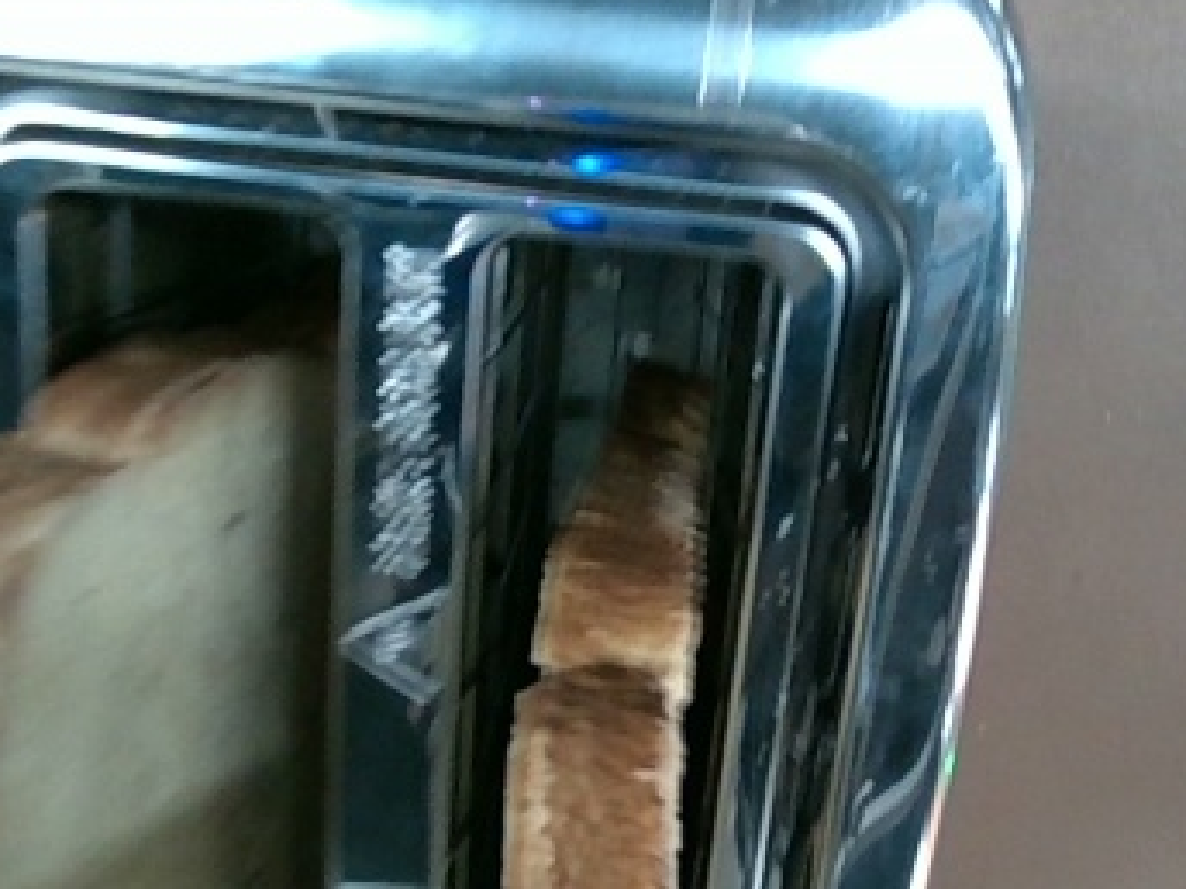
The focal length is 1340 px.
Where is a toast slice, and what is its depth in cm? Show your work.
Pixel: (605, 821)
Opposite edges: (516, 720), (681, 730)
Apparent size = √((681 - 516)² + (730 - 720)²) = 165 px
Actual size ≈ 1.7 cm
Depth = focal length · actual size / apparent size = 1340 · 1.7 / 165 = 13.8 cm
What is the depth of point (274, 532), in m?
0.18
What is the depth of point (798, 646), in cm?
17.6
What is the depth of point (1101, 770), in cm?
38.6
